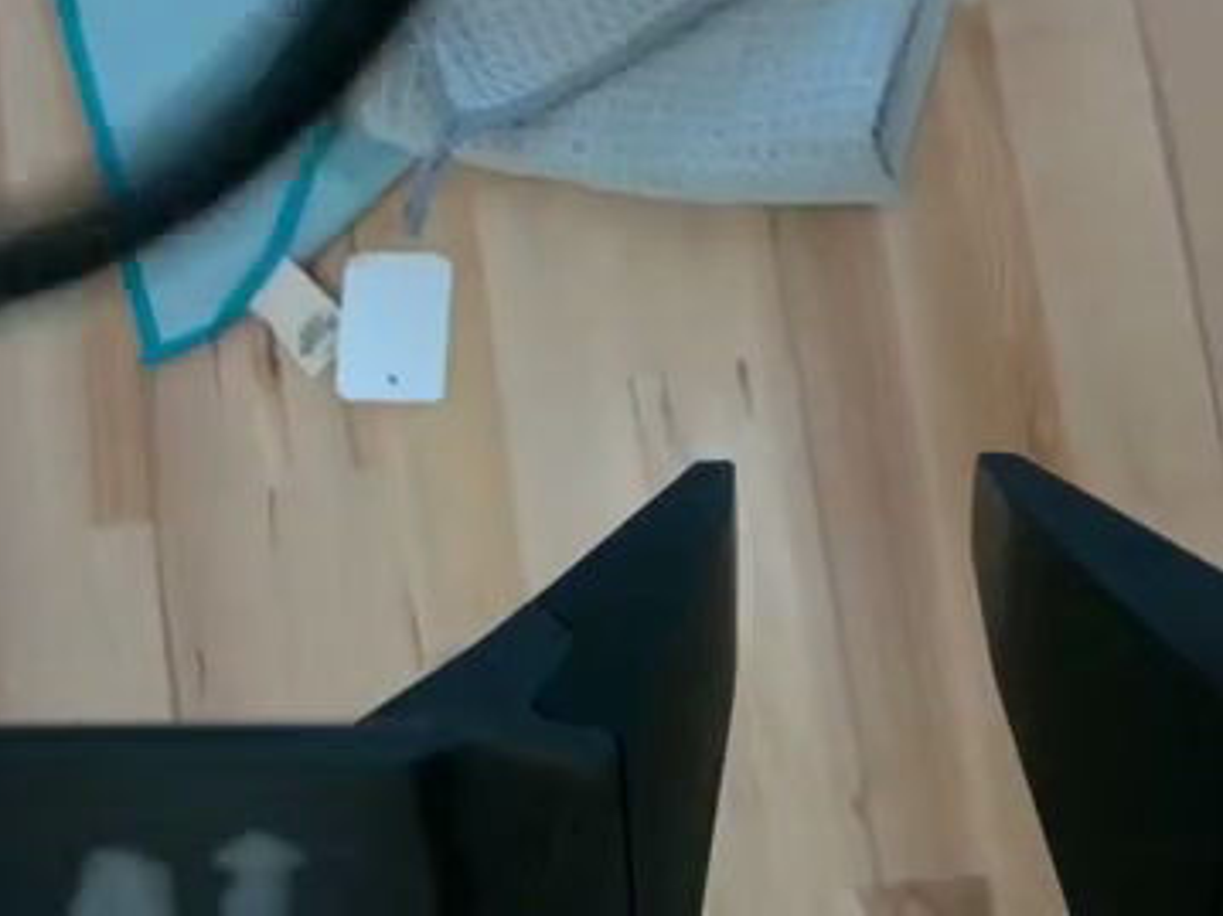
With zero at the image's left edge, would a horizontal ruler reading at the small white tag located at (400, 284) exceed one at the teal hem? Yes
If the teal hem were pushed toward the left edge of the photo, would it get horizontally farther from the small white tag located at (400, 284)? Yes
